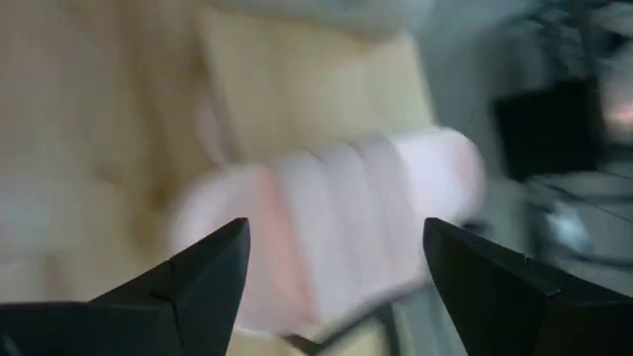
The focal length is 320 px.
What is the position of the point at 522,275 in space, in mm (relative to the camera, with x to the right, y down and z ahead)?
(45, 21, 69)

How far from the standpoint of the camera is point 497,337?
0.240ft

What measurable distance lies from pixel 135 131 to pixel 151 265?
0.123 meters

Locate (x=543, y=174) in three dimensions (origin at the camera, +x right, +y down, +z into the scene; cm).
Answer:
(152.6, -0.5, 213.3)

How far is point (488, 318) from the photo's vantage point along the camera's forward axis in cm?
7.6

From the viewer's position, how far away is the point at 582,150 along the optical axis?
194.1 cm

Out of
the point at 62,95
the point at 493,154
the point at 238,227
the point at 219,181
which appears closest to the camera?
the point at 238,227

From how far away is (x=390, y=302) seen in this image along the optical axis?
19.0cm

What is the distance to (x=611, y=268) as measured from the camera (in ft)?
8.082

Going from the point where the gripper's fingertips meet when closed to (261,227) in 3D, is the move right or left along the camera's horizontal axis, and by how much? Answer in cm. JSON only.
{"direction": "left", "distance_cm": 3.8}

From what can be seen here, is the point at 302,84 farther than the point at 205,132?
No

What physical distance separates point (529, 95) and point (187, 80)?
243.9cm

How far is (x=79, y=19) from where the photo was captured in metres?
0.275

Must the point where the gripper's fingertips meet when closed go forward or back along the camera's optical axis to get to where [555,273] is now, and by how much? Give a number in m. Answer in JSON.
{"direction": "back", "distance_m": 0.039}

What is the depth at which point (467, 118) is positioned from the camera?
220.5cm

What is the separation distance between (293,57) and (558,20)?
10.070 ft

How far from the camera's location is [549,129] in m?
2.066

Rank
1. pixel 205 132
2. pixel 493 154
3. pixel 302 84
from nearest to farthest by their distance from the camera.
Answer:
1. pixel 302 84
2. pixel 205 132
3. pixel 493 154

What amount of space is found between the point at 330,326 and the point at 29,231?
0.240 metres

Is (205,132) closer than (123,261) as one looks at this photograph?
No

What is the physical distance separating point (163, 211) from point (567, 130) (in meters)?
2.424

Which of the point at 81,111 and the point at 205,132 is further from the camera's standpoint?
the point at 205,132

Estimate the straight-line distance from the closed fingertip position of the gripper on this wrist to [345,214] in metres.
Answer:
0.052

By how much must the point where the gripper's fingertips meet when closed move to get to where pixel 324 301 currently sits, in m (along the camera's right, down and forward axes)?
(-0.005, 0.045, 0.052)

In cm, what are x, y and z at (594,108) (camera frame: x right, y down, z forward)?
(168.5, -40.3, 192.0)

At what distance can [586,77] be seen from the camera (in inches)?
74.81

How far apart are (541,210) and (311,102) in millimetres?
2906
